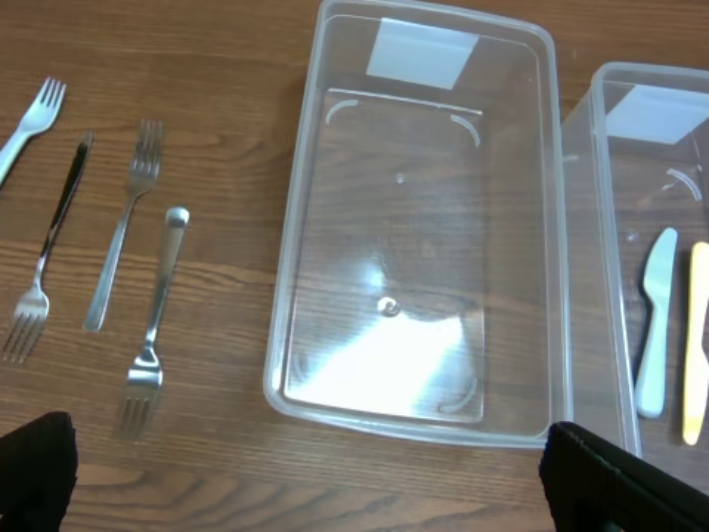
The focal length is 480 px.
measured depth of point x=683, y=225 = 470 millimetres
point x=318, y=229 observed depth = 411 millimetres
measured distance point x=666, y=405 to point x=77, y=114 = 558 millimetres
how much farther point x=216, y=129 is than point x=118, y=475 = 101 millimetres
farther from lens, point x=666, y=405 or point x=604, y=470 = point x=666, y=405
point x=77, y=114 depth from viewpoint = 408 millimetres
point x=604, y=470 ↔ point x=118, y=475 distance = 340 millimetres
